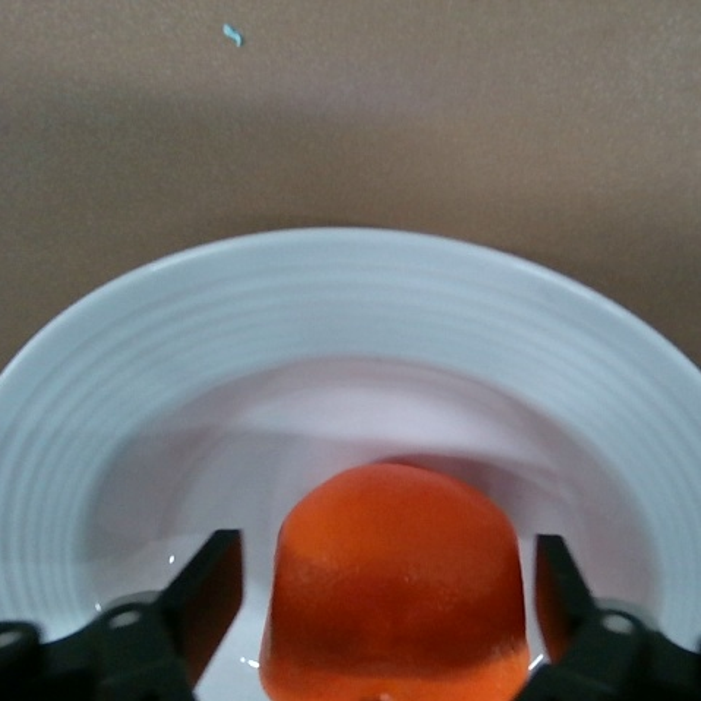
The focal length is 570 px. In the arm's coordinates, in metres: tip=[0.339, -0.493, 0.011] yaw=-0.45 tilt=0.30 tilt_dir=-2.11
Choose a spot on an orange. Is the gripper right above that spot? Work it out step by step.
Orange: pixel (391, 577)
Going straight down, the gripper lands at: (392, 536)
Error right in the image ≈ 0.004 m
Error up in the image ≈ 0.030 m, after correcting for the viewing angle (in raw pixels, the point is below the landing spot)
Image right, in the arm's axes = (cos(yaw), sin(yaw)) = (cos(-0.45), sin(-0.45)) = (0.900, -0.435)
Image up, in the arm's axes = (-sin(yaw), cos(yaw)) = (0.435, 0.900)
Move = error right × image right + error up × image up = 0.004 × (0.900, -0.435) + 0.030 × (0.435, 0.900) = (0.017, 0.025) m
Goal = tip + move = (0.339, -0.493) + (0.017, 0.025) = (0.356, -0.468) m
Length of the move = √(0.017² + 0.025²) = 0.030 m
Lined up (within 0.02 m)? 0.030 ≥ 0.02, so no
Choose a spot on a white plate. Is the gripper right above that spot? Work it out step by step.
White plate: pixel (82, 381)
Going straight down, the gripper lands at: (392, 536)
Error right in the image ≈ -0.068 m
Error up in the image ≈ 0.067 m
Image right, in the arm's axes = (cos(yaw), sin(yaw)) = (cos(-0.45), sin(-0.45)) = (0.900, -0.435)
Image up, in the arm's axes = (-sin(yaw), cos(yaw)) = (0.435, 0.900)
Move = error right × image right + error up × image up = -0.068 × (0.900, -0.435) + 0.067 × (0.435, 0.900) = (-0.032, 0.090) m
Goal = tip + move = (0.339, -0.493) + (-0.032, 0.090) = (0.307, -0.403) m
Length of the move = √((-0.032)² + 0.090²) = 0.096 m
Lined up (within 0.02 m)? 0.096 ≥ 0.02, so no
